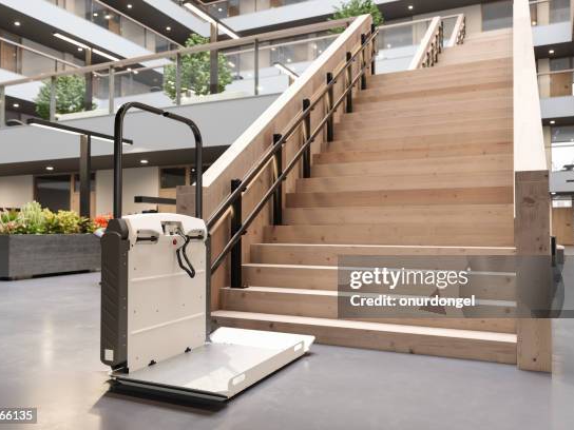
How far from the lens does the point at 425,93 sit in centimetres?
586

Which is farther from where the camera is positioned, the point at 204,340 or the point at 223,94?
the point at 223,94

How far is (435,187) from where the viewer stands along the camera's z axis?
14.0 feet

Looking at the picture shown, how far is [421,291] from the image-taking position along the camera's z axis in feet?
10.6

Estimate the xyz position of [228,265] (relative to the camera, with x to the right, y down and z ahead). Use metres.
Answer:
(-0.43, 0.37, 3.77)

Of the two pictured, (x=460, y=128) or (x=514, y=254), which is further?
(x=460, y=128)

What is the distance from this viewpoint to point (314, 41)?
980 centimetres

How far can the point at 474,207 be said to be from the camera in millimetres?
3753

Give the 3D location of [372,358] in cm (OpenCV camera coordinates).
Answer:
(47, 79, 281)

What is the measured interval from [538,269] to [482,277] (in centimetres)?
45

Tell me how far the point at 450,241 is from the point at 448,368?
4.04ft

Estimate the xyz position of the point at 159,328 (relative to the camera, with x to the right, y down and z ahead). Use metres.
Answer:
(-0.61, 0.55, 2.46)

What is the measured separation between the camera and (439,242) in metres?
3.68

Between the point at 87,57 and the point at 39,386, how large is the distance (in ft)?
59.2

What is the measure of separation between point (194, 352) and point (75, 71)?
980 centimetres

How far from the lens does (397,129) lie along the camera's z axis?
16.9 ft

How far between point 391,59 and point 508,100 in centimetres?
688

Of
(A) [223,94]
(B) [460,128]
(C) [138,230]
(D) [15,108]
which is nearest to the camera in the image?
(C) [138,230]

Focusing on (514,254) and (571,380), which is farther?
(514,254)

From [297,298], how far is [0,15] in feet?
58.0

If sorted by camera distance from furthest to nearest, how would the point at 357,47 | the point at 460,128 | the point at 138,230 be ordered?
1. the point at 357,47
2. the point at 460,128
3. the point at 138,230

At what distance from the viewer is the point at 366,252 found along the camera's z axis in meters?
3.59

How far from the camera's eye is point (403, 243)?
12.5 ft
